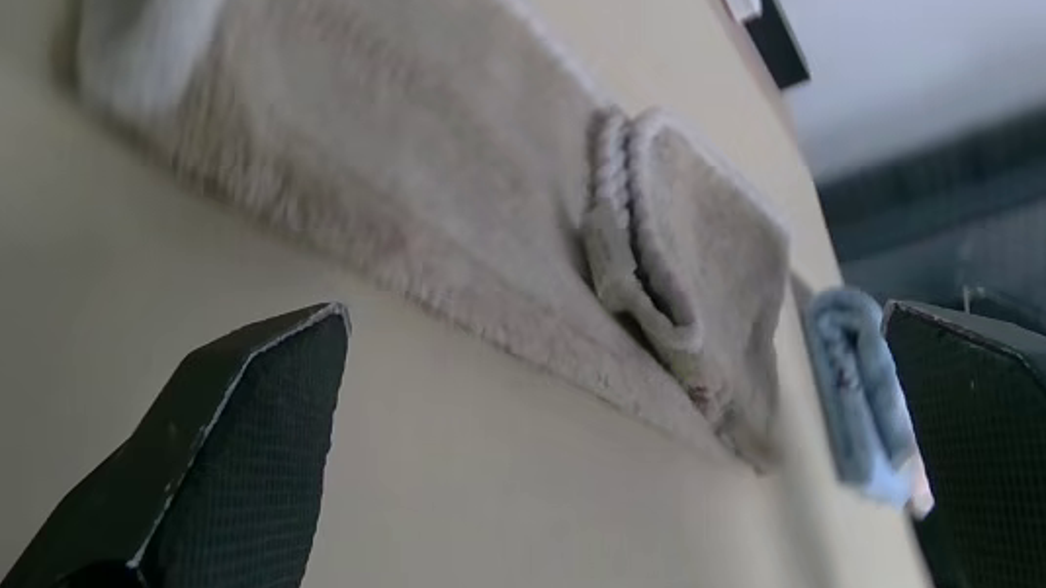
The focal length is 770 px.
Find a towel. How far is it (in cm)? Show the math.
Pixel: (853, 366)
Edges: (837, 289), (887, 500)
Span in pixels = sqrt((887 - 837)**2 + (500 - 289)**2) = 217 px
True span ~ 15.5 cm
Distance = focal length * true span / span in pixels = 770 * 15.5 / 217 = 55.0 cm
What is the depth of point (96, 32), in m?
0.107
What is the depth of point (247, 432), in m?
0.071
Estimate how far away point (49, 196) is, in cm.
9.6
